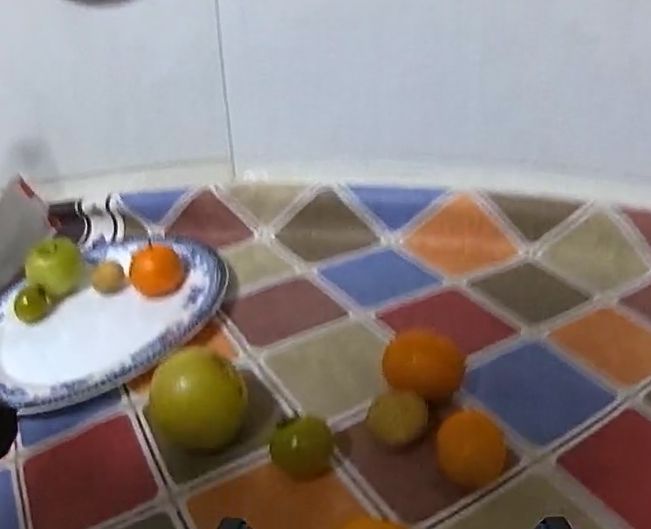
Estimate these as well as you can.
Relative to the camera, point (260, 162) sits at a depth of 47.4 cm.
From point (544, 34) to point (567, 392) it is 27.5 cm.
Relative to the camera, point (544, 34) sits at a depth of 36.8 cm.
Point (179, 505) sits 22.1 cm from the camera.
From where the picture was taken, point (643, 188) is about 39.7 cm away.
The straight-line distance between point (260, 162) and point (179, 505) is 32.1 cm.
